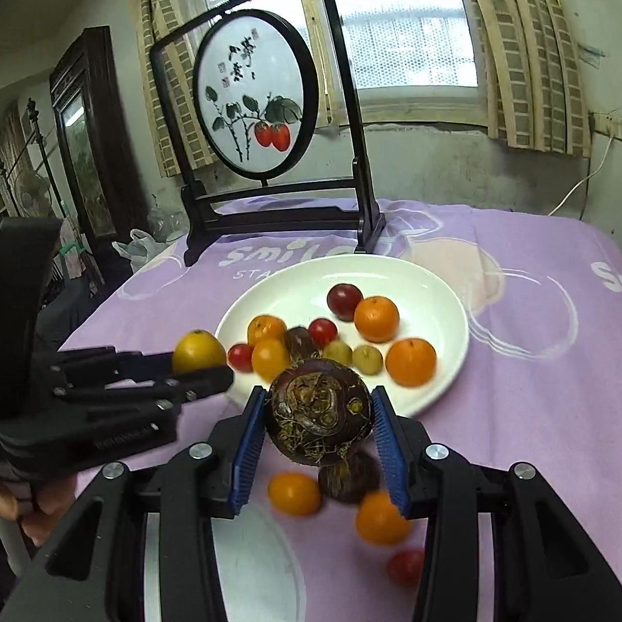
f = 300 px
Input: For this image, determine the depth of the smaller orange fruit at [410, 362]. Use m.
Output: 0.236
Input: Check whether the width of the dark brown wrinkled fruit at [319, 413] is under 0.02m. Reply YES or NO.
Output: NO
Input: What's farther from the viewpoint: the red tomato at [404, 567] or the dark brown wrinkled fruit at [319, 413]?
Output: red tomato
